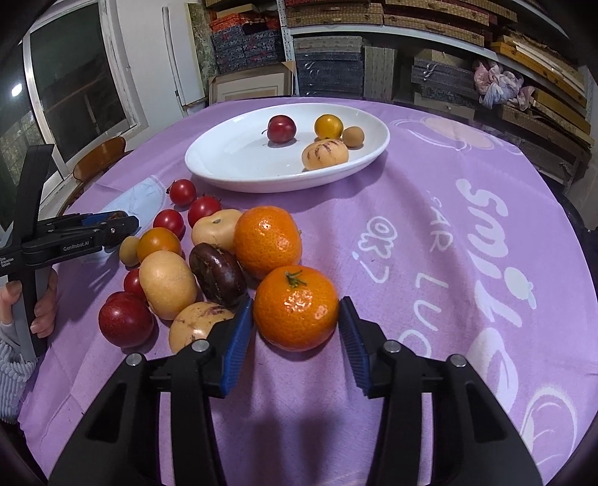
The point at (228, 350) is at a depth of 8 centimeters.
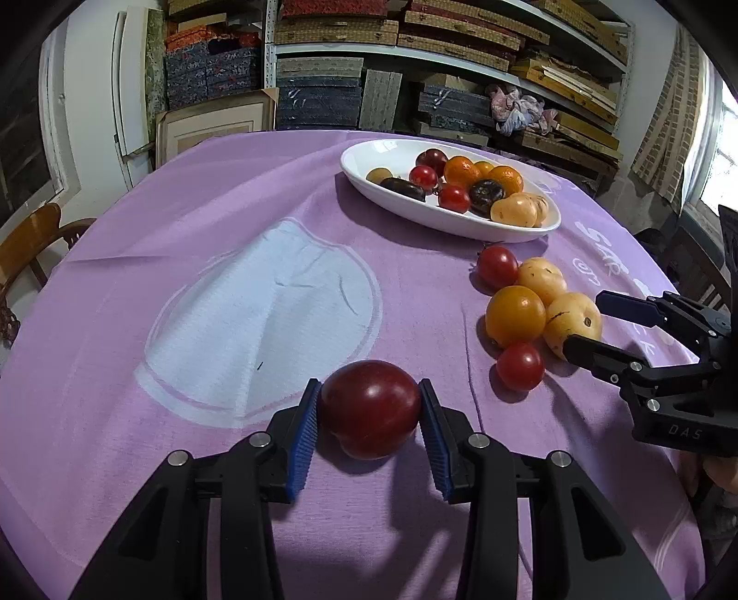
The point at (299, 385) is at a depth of 14 centimeters.
